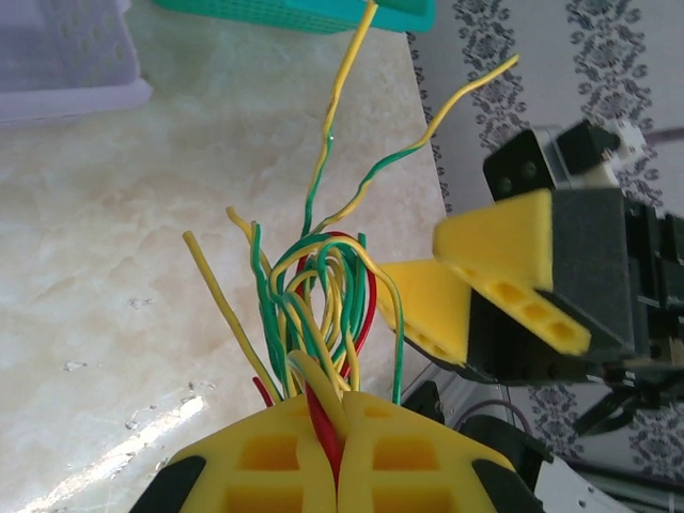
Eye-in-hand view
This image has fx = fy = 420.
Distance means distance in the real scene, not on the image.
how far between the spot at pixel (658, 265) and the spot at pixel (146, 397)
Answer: About 11.2 in
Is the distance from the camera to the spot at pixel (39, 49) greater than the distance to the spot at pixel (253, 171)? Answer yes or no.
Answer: No
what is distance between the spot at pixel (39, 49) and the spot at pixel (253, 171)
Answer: About 6.3 in
